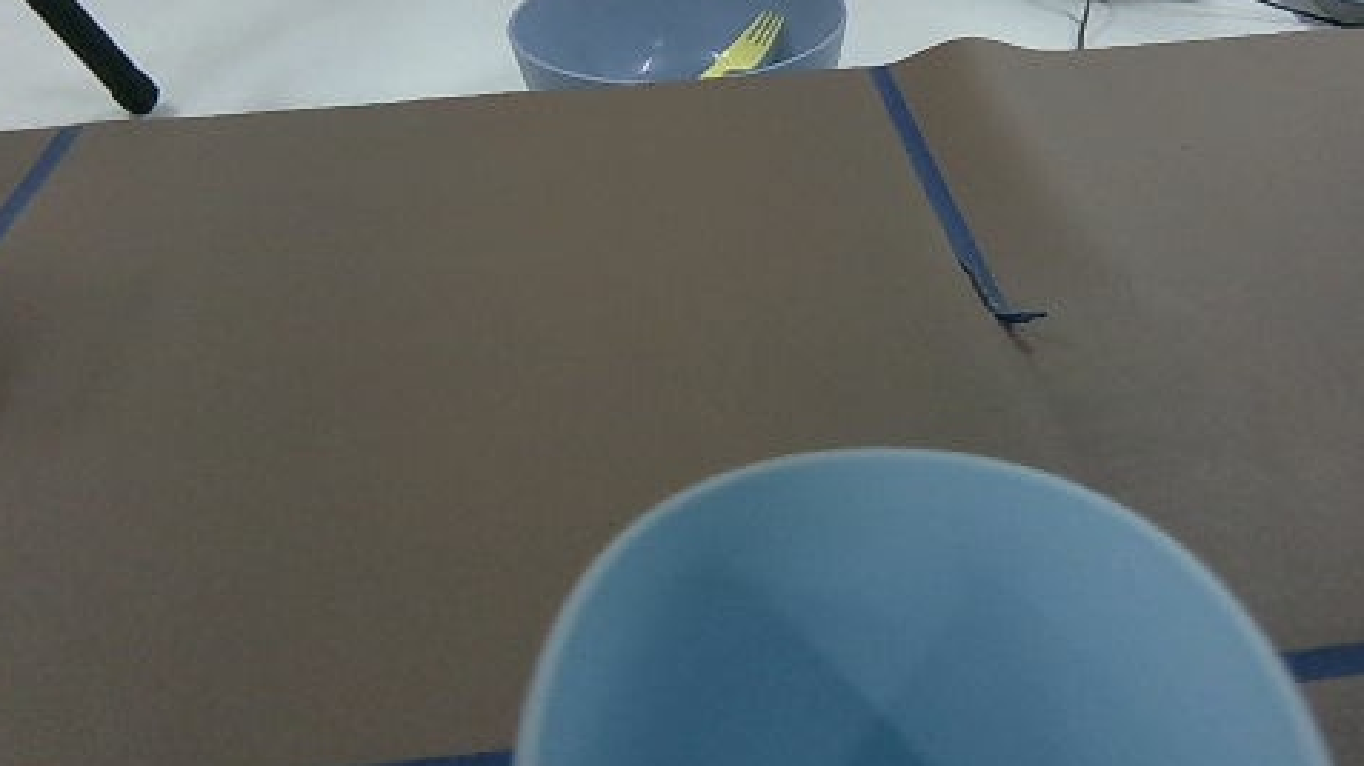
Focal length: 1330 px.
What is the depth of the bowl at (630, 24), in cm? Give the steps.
Physical size ≈ 19.6 cm
Opposite edges: (509, 32), (843, 7)
Size in the image = √((843 − 509)² + (32 − 7)²) = 335 px
Distance from the camera = focal length × physical size ÷ size in the image = 1330 × 19.6 ÷ 335 = 77.8 cm
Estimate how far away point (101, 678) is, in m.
0.35
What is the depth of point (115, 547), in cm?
39.6
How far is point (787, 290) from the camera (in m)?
0.51
